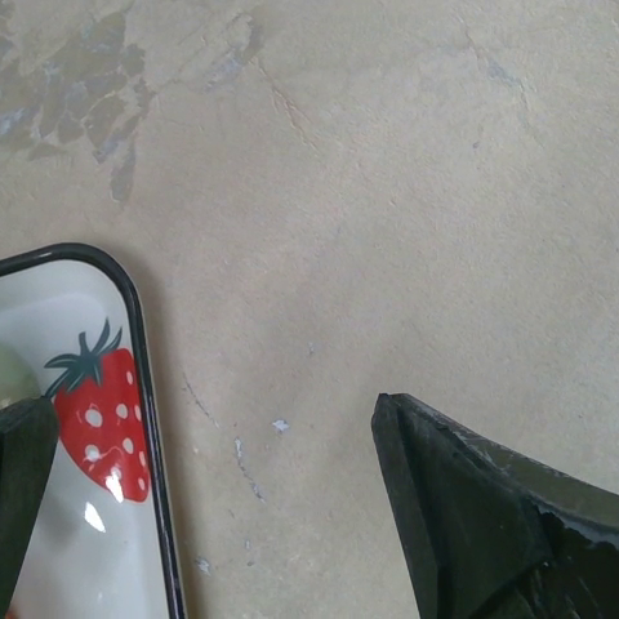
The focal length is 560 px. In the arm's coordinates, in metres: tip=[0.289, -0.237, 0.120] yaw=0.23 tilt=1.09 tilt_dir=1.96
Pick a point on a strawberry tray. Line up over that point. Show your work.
Strawberry tray: at (49, 299)
Going straight down, the gripper lands at: (294, 424)
Gap right in the picture ≈ -0.124 m
Gap up in the picture ≈ 0.063 m
Picture right, in the arm's axes = (cos(yaw), sin(yaw)) = (cos(0.23), sin(0.23)) = (0.974, 0.228)
Picture up, in the arm's axes = (-sin(yaw), cos(yaw)) = (-0.228, 0.974)
Move = gap right × picture right + gap up × picture up = -0.124 × (0.974, 0.228) + 0.063 × (-0.228, 0.974) = (-0.135, 0.033) m
Target = tip + move = (0.289, -0.237) + (-0.135, 0.033) = (0.154, -0.204) m
Distance to move = √((-0.135)² + 0.033²) = 0.139 m
Lined up to begin with (within 0.02 m)? 0.139 ≥ 0.02, so no
